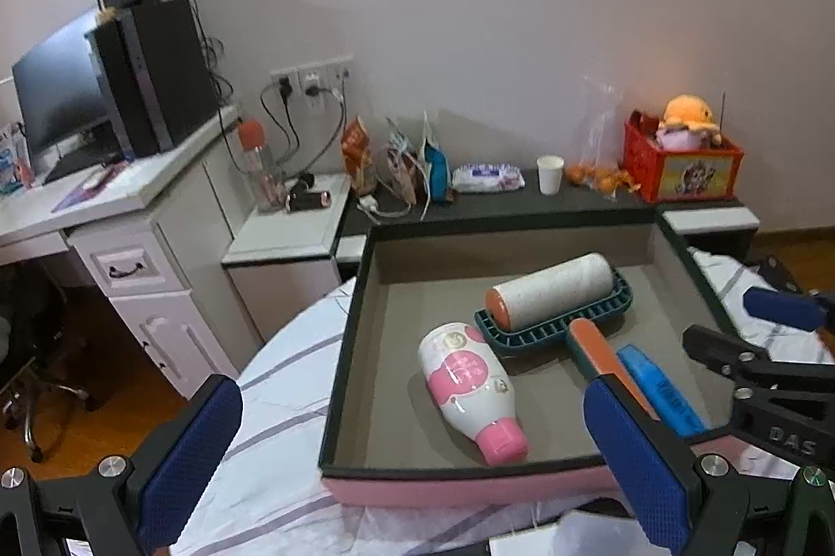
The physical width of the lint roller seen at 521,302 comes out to 4 cm.
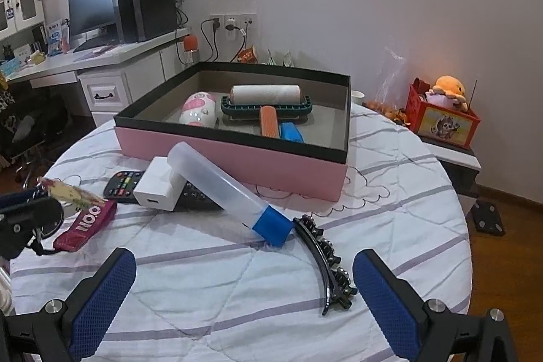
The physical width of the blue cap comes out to 3 cm.
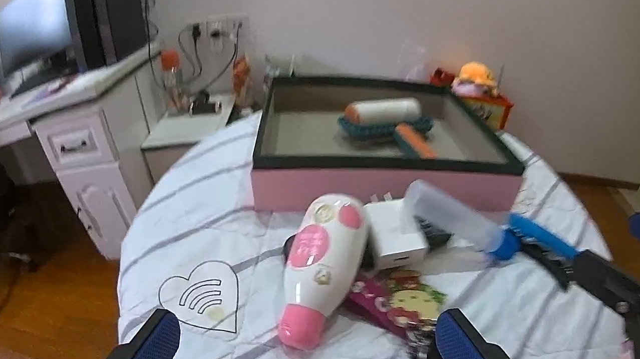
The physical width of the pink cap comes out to 3 cm.
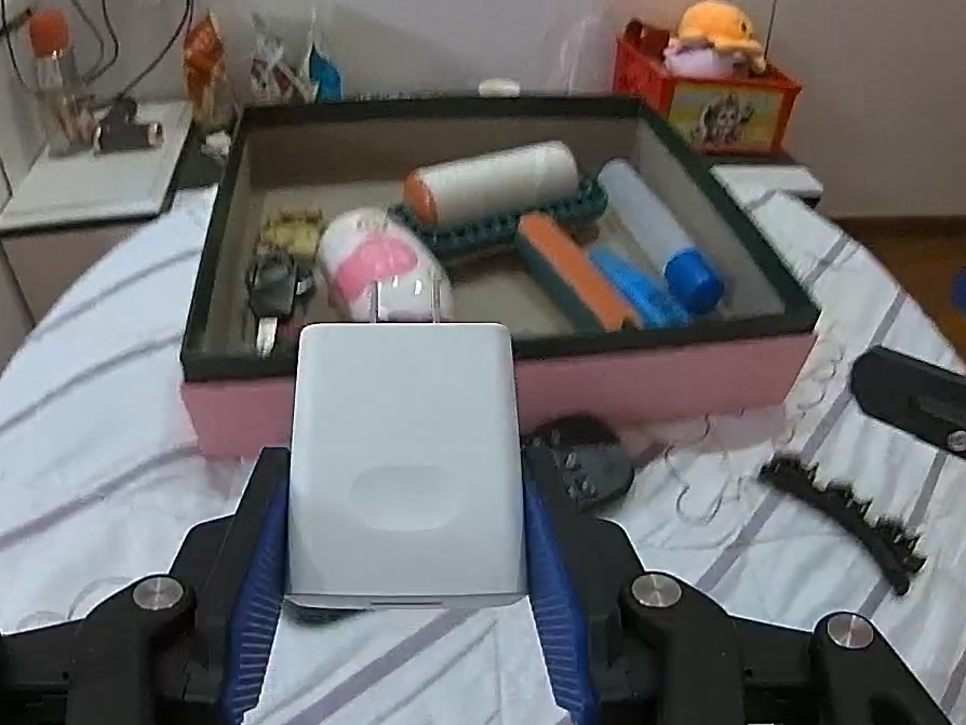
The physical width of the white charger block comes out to 4 cm.
